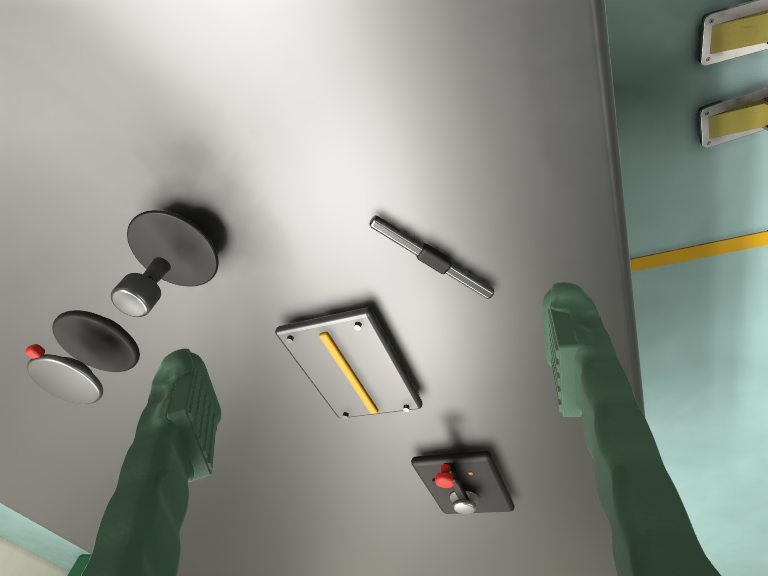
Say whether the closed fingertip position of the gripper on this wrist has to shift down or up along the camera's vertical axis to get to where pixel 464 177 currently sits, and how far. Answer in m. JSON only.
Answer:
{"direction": "up", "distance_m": 0.123}

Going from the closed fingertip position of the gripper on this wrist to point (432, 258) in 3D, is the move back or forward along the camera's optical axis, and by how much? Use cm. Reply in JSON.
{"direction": "forward", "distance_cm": 27.8}

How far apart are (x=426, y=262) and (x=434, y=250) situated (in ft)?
0.047

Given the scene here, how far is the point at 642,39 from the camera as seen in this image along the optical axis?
1.043 meters

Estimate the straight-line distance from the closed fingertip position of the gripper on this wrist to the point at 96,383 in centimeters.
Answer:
27.6

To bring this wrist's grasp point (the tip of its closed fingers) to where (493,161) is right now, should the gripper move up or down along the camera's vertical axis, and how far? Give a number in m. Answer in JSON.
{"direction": "up", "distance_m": 0.134}

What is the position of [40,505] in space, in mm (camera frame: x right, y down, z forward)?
(-826, 523, 1104)

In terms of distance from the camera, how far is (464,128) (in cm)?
38.0

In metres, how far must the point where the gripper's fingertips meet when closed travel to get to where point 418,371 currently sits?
0.424

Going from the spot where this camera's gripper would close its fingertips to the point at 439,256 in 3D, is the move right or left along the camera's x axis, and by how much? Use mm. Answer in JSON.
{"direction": "right", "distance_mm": 58}

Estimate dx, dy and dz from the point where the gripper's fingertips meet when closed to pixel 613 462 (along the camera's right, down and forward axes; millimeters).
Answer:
(50, 11, -82)

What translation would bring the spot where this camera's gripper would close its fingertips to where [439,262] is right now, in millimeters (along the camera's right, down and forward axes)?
(58, -50, 280)

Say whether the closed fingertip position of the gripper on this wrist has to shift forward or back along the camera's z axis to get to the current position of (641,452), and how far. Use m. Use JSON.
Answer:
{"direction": "back", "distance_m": 0.082}

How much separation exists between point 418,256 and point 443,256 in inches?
1.01

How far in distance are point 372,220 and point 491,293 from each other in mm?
145

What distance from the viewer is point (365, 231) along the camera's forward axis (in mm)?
460

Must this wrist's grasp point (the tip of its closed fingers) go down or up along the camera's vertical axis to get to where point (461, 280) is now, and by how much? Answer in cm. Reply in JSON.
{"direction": "up", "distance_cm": 3.2}

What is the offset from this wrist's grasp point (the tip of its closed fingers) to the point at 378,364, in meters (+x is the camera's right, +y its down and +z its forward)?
(-0.004, 0.068, 0.383)

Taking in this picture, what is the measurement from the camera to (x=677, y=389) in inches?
69.31

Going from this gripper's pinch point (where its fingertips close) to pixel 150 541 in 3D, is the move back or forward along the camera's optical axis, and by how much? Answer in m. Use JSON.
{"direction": "back", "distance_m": 0.075}
